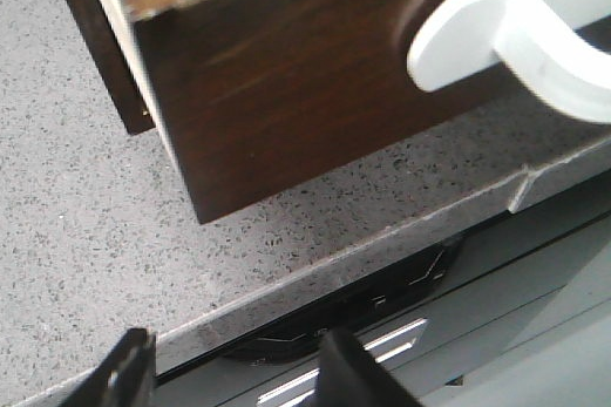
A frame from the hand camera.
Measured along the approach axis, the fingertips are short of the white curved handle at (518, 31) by 2.2 cm.
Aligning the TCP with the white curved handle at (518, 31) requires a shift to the right.
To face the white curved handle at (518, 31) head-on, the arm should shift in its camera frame up.
